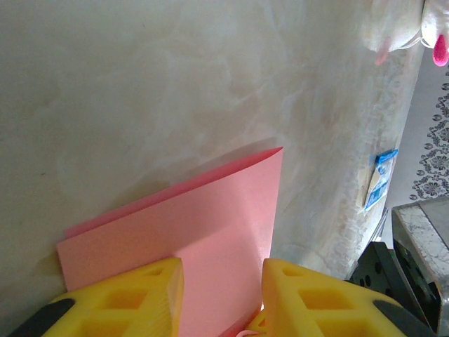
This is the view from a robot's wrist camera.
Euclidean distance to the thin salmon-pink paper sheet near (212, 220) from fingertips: 2.1 centimetres
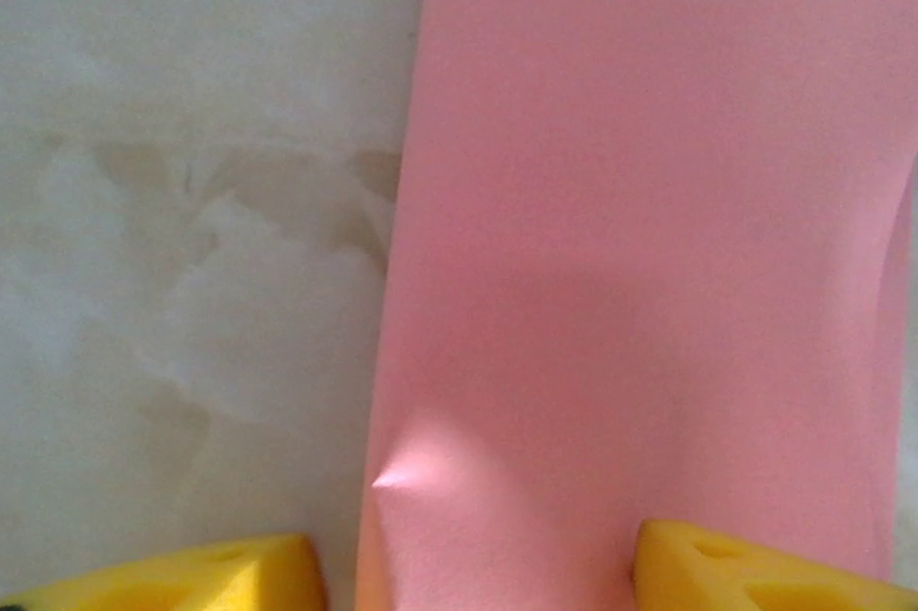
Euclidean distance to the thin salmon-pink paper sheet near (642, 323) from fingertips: 4.5 centimetres
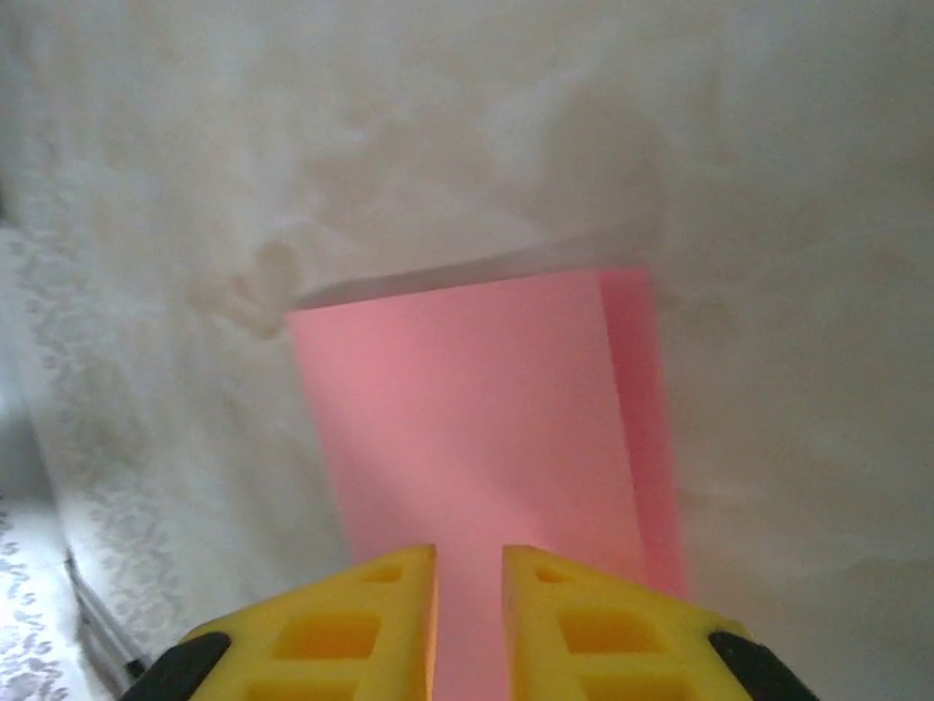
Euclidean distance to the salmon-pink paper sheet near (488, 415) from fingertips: 3.0 centimetres
